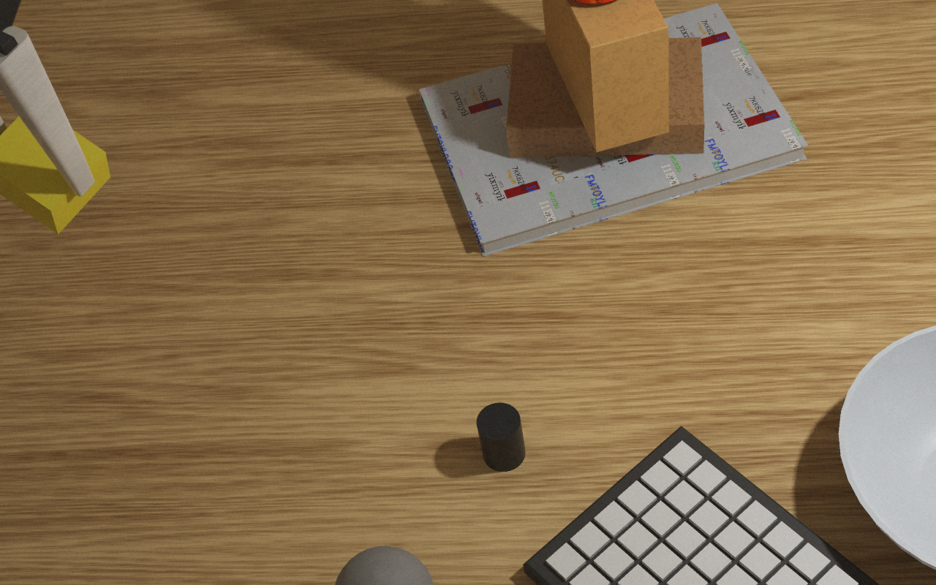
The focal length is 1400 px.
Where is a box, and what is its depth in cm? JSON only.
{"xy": [612, 66], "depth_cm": 88.7}
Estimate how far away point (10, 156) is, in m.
0.767
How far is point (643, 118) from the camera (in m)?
0.930
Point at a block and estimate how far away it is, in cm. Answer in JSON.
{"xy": [42, 178], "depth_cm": 76.4}
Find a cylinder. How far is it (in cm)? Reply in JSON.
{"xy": [501, 436], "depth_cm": 82.3}
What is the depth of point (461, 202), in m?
0.988
